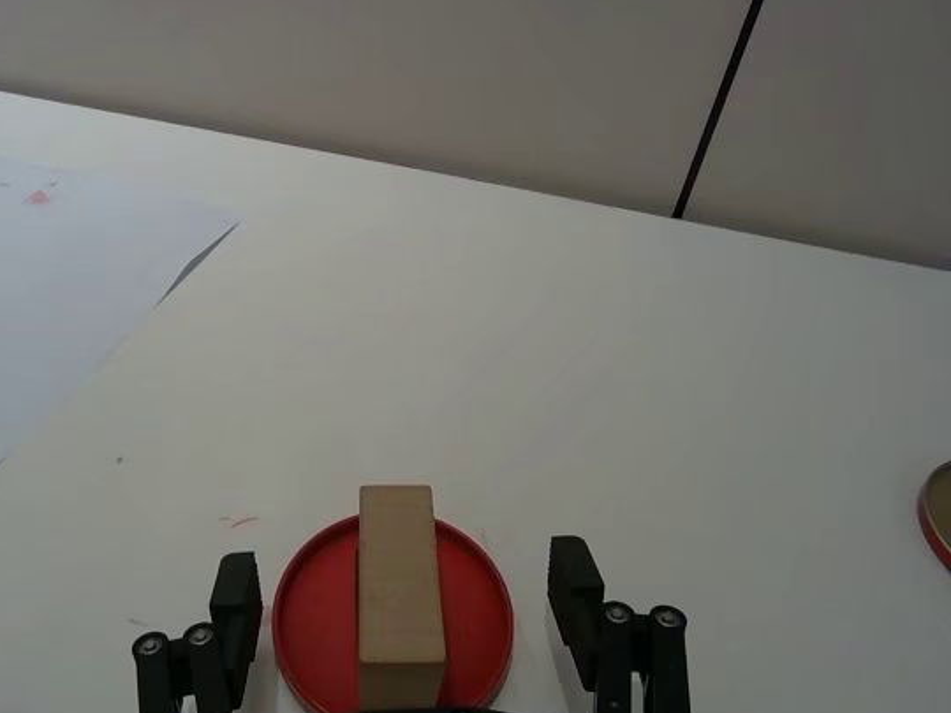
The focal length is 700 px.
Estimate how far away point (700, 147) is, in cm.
32.3
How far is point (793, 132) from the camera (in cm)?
30.5
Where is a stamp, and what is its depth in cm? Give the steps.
Pixel: (404, 573)
Opposite edges: (359, 597), (439, 596)
Size in the image = √((439 − 359)² + (597 − 596)²) = 80 px
Actual size ≈ 1.8 cm
Distance = focal length × actual size / size in the image = 700 × 1.8 / 80 = 15.8 cm
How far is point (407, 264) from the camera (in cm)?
31.0
